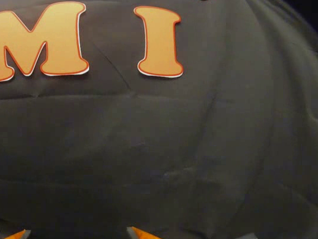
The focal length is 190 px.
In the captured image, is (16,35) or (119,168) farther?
(119,168)

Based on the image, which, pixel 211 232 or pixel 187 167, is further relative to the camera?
pixel 211 232

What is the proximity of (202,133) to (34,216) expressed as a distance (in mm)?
902

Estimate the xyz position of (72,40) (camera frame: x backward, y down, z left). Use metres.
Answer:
(-0.564, -0.318, 0.252)

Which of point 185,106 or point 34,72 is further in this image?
point 185,106

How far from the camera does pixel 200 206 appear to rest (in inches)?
34.79

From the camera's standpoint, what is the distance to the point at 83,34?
0.572 meters

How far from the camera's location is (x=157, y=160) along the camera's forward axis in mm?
752

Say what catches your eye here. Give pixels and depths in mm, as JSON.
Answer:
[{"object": "black cloth booth wall", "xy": [110, 145], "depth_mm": 684}]

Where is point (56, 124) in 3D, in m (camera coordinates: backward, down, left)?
(-0.612, 0.012, 0.355)

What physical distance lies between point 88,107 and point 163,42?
38.3 centimetres

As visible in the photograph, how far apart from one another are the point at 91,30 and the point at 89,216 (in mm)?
892

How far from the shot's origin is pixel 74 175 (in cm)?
67.6

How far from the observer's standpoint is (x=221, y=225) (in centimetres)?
91.5

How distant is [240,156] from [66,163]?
2.520 ft

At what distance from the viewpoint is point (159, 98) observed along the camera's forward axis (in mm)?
699

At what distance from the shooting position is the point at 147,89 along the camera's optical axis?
68.1 centimetres

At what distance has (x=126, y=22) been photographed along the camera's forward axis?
0.608m
